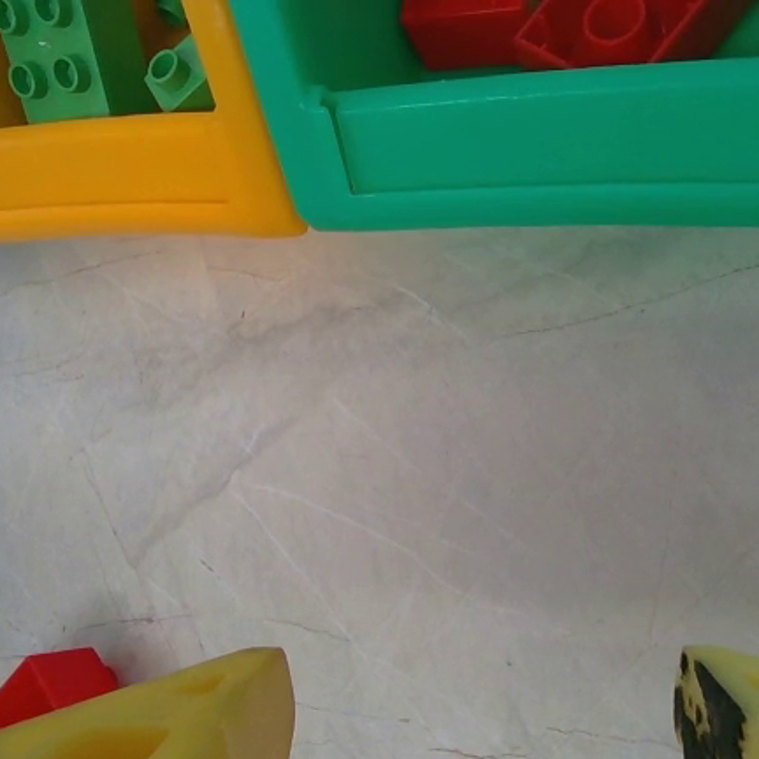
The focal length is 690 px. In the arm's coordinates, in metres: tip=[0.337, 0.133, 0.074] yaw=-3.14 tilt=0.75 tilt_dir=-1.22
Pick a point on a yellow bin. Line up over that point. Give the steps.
Yellow bin: pixel (0, 176)
Going straight down, the gripper lands at: (570, 648)
Error right in the image ≈ -0.137 m
Error up in the image ≈ 0.119 m
Image right, in the arm's axes = (cos(yaw), sin(yaw)) = (cos(-3.14), sin(-3.14)) = (-1.000, -0.002)
Image up, in the arm's axes = (-sin(yaw), cos(yaw)) = (0.002, -1.000)
Move = error right * image right + error up * image up = -0.137 * (-1.000, -0.002) + 0.119 * (0.002, -1.000) = (0.137, -0.119) m
New position = tip + move = (0.337, 0.133) + (0.137, -0.119) = (0.474, 0.014) m
Distance to move = sqrt(0.137^2 + (-0.119)^2) = 0.181 m
Lined up before moving (within 0.02 m)? 0.181 >= 0.02, so no
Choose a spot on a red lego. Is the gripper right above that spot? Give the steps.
Red lego: pixel (454, 34)
Going straight down, the gripper lands at: (570, 648)
Error right in the image ≈ -0.018 m
Error up in the image ≈ 0.144 m
Image right, in the arm's axes = (cos(yaw), sin(yaw)) = (cos(-3.14), sin(-3.14)) = (-1.000, -0.002)
Image up, in the arm's axes = (-sin(yaw), cos(yaw)) = (0.002, -1.000)
Move = error right * image right + error up * image up = -0.018 * (-1.000, -0.002) + 0.144 * (0.002, -1.000) = (0.018, -0.144) m
New position = tip + move = (0.337, 0.133) + (0.018, -0.144) = (0.355, -0.011) m
Distance to move = sqrt(0.018^2 + (-0.144)^2) = 0.145 m
Lined up (within 0.02 m)? 0.145 >= 0.02, so no
